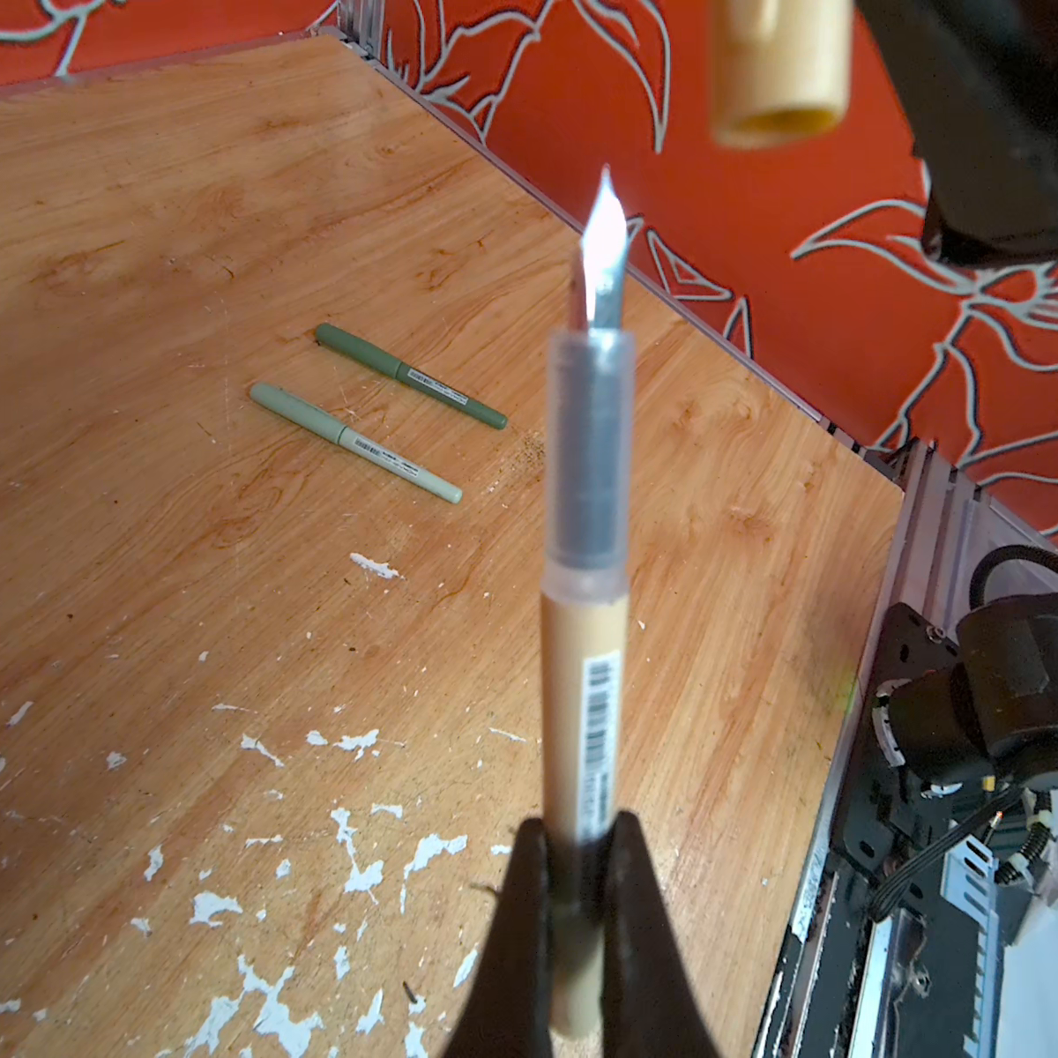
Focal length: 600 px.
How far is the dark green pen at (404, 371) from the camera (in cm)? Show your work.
Real span ≈ 14.1 cm
Opposite edges: (315, 328), (506, 422)
Span in pixels = √((506 − 315)² + (422 − 328)²) = 213 px
Depth = focal length × real span / span in pixels = 600 × 14.1 / 213 = 39.7 cm
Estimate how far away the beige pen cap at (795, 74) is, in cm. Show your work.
Real span ≈ 1.3 cm
Opposite edges: (710, 74), (850, 74)
Span in pixels = 850 − 710 = 140 px
Depth = focal length × real span / span in pixels = 600 × 1.3 / 140 = 5.6 cm
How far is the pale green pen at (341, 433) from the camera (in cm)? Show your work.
Real span ≈ 14.0 cm
Opposite edges: (252, 388), (461, 494)
Span in pixels = √((461 − 252)² + (494 − 388)²) = 234 px
Depth = focal length × real span / span in pixels = 600 × 14.0 / 234 = 35.9 cm
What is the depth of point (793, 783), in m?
0.366
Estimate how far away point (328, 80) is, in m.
0.558
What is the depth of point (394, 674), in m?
0.316
